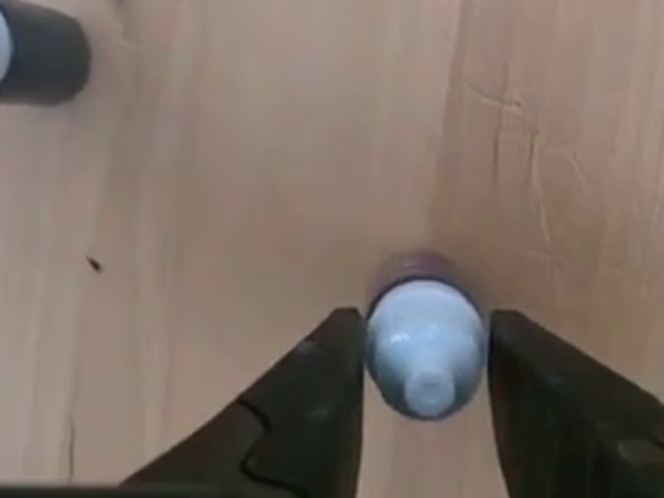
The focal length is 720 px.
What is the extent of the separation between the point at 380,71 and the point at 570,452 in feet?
0.252

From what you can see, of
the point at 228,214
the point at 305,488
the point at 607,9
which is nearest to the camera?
the point at 305,488

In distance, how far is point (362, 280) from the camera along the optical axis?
0.137m

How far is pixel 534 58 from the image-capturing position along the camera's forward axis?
0.405 feet

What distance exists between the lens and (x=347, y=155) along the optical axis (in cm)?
13.4

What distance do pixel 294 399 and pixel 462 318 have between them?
0.037 meters

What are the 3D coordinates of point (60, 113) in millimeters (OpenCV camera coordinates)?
(-54, -27, 145)

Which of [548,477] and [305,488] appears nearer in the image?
[305,488]

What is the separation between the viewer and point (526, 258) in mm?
129

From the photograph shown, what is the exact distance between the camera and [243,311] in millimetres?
143

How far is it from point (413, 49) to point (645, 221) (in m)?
0.051

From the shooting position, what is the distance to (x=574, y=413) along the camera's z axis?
3.00 inches

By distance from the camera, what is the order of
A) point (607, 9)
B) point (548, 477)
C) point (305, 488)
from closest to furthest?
point (305, 488) → point (548, 477) → point (607, 9)

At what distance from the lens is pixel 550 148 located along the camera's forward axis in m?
0.125

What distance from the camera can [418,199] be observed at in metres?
0.132

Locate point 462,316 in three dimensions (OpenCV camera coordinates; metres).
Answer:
(0.019, 0.010, 0.106)

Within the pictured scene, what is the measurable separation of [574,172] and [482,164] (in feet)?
0.053

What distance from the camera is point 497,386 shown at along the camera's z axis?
0.341ft

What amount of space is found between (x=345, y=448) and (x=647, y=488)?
34mm

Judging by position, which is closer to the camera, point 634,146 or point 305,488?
point 305,488

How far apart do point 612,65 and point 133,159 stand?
0.299 ft

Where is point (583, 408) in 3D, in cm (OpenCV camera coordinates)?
(2.7, 1.7, 7.6)

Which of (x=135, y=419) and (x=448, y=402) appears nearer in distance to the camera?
(x=448, y=402)
